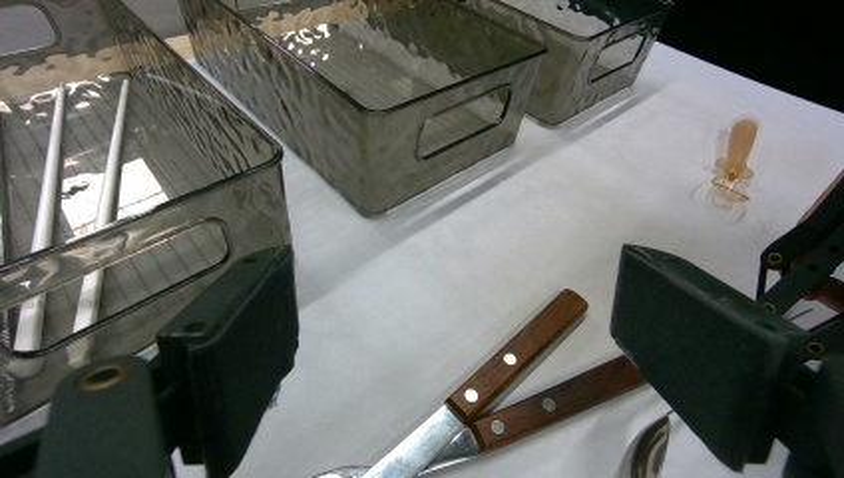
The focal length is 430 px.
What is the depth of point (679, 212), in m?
0.308
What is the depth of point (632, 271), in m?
0.090
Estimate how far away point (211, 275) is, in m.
0.198
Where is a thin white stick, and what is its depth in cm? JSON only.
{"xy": [86, 343], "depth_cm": 17.2}
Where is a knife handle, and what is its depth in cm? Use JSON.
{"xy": [488, 385], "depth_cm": 19.5}
